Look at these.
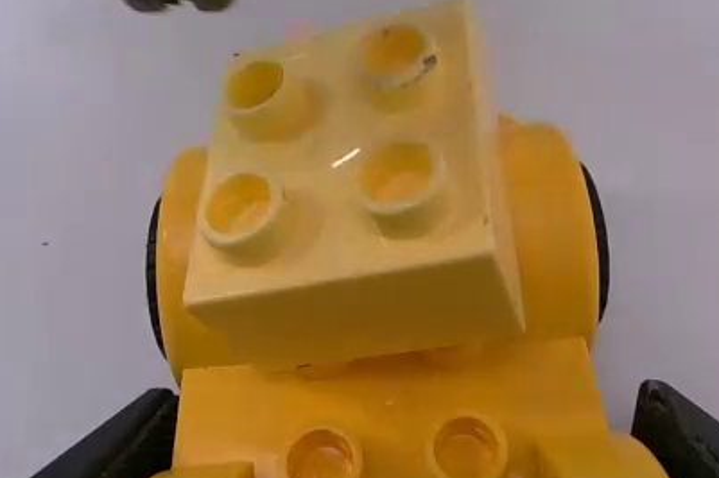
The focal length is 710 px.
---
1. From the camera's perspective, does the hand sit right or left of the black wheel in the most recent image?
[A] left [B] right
A
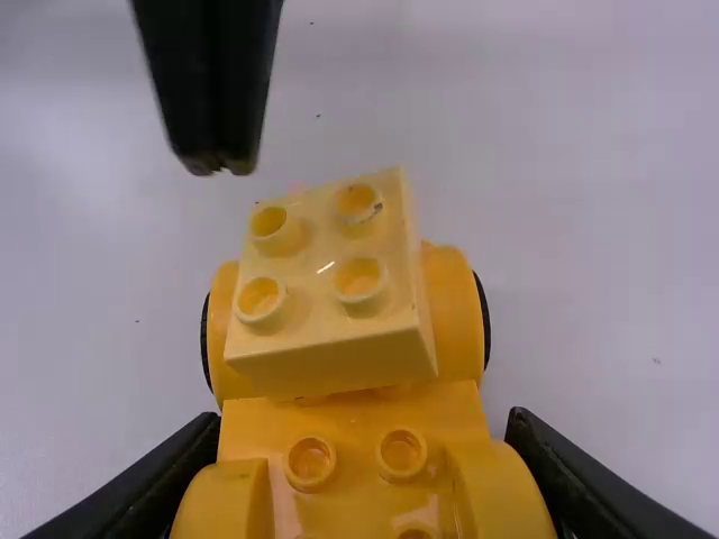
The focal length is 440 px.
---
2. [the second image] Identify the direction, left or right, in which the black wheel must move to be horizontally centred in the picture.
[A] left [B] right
A
